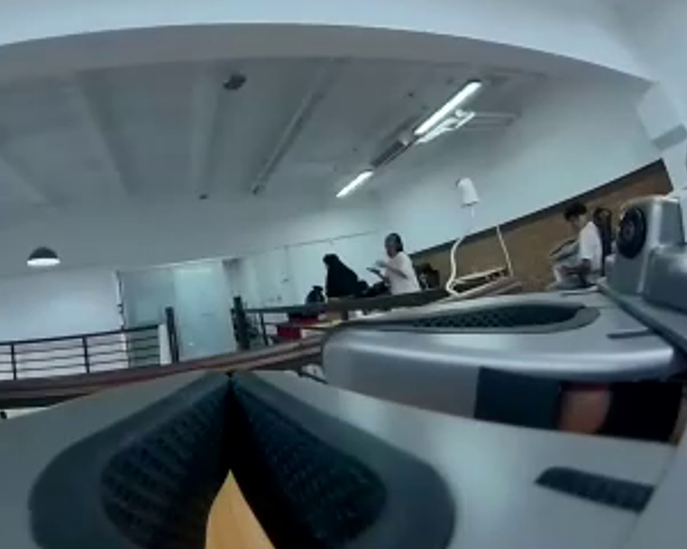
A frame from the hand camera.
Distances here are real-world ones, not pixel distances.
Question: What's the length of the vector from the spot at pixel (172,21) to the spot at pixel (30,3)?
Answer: 0.71 m

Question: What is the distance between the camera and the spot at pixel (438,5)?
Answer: 1.77 m

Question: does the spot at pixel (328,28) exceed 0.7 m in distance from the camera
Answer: Yes

